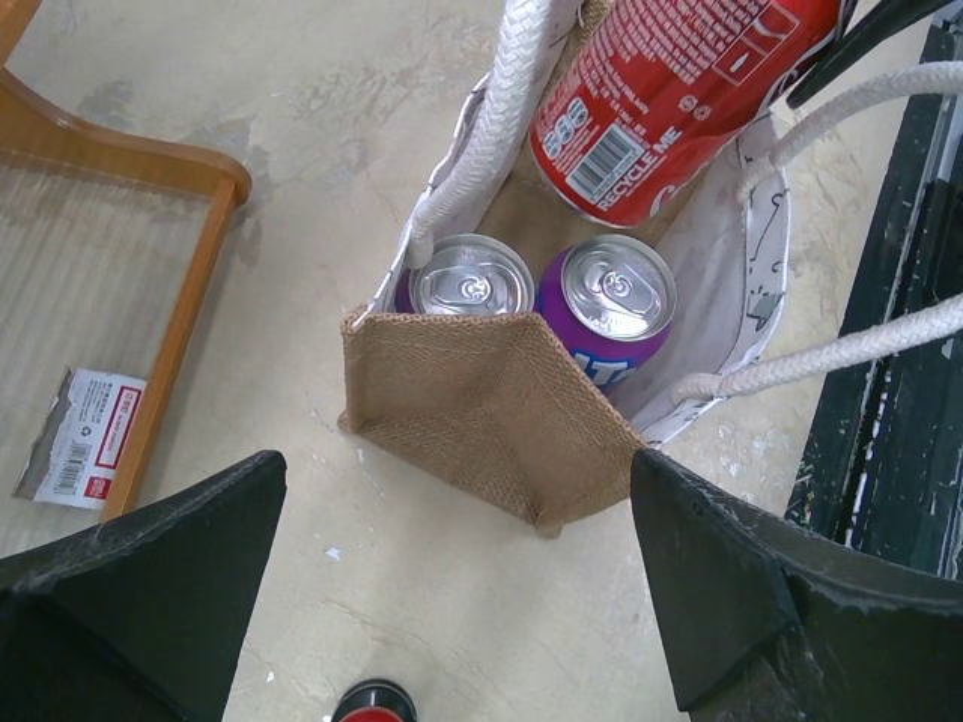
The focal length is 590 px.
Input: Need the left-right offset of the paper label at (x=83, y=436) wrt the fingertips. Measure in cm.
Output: About 19.6cm left, I think.
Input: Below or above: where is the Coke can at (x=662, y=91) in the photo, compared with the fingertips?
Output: The Coke can at (x=662, y=91) appears above the fingertips in the photo.
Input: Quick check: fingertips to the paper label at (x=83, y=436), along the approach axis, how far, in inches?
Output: Around 3.6in to go.
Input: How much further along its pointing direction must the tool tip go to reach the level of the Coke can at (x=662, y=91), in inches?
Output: Around 4.4in to go.
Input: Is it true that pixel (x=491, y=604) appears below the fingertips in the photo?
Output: Yes.
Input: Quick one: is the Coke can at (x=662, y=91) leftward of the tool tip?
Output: No.
